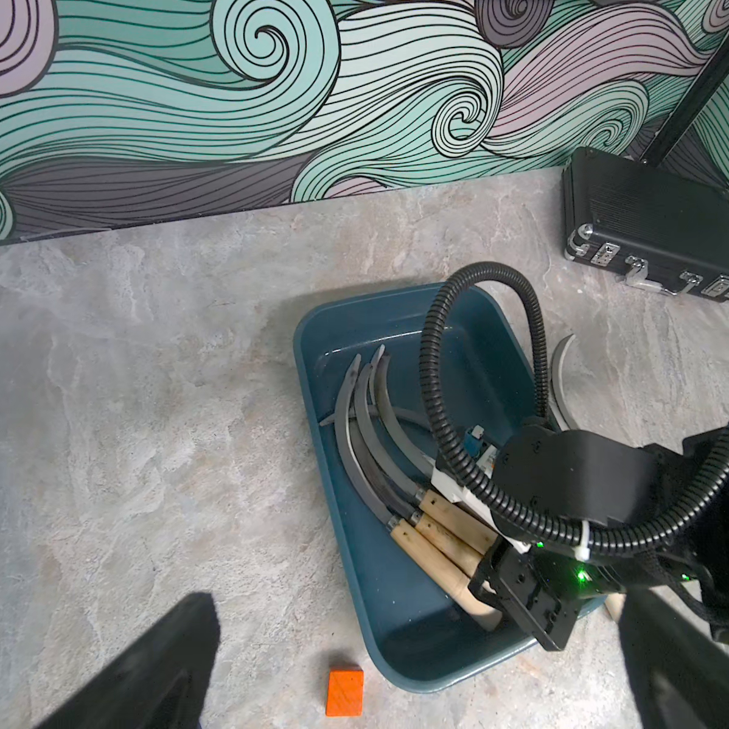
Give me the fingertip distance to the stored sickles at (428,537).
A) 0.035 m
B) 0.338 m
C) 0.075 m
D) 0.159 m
B
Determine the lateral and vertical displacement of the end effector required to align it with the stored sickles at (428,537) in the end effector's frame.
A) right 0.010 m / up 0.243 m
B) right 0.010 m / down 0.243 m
B
